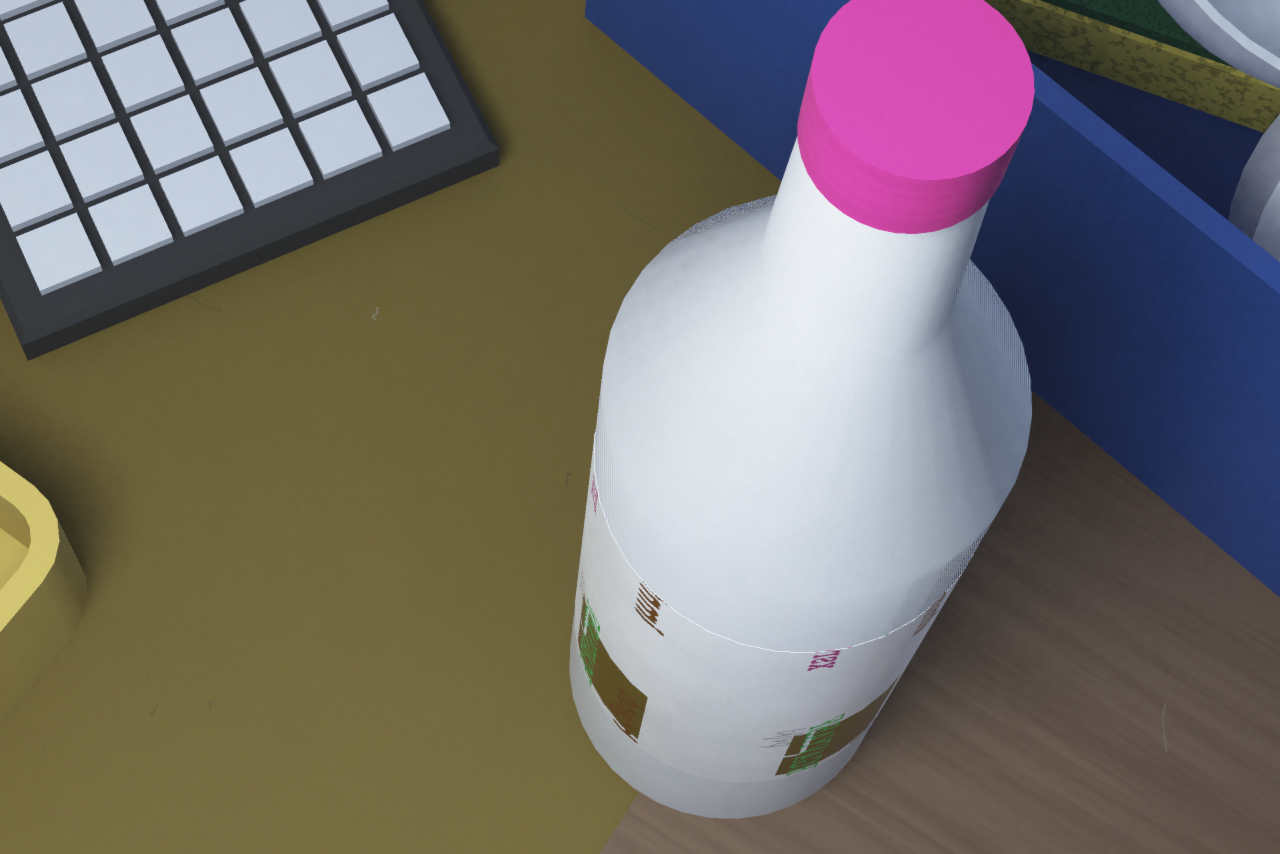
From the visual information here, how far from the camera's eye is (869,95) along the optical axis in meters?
0.34

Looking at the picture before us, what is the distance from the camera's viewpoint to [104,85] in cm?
65.4

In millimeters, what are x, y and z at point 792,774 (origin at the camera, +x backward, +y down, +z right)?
(-573, 78, 34)

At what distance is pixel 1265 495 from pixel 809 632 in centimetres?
18.9

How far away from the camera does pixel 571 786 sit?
0.61m

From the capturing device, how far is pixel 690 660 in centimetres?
49.3

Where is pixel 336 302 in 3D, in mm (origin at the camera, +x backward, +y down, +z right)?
(-652, -32, -77)

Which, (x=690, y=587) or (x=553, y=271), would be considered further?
(x=553, y=271)

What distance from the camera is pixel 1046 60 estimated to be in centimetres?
68.4

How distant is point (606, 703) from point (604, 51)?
0.644ft

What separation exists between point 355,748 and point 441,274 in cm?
12.5

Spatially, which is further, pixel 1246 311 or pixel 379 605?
pixel 379 605

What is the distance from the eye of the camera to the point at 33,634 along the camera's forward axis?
59.3 centimetres

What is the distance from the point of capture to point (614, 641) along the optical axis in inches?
20.65

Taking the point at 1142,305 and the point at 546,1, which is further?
the point at 546,1

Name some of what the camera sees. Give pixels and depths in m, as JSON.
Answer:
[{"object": "bottle", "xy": [806, 426], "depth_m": 0.407}]

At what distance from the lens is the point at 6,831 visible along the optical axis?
0.60 metres

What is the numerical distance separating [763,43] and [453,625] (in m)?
0.16
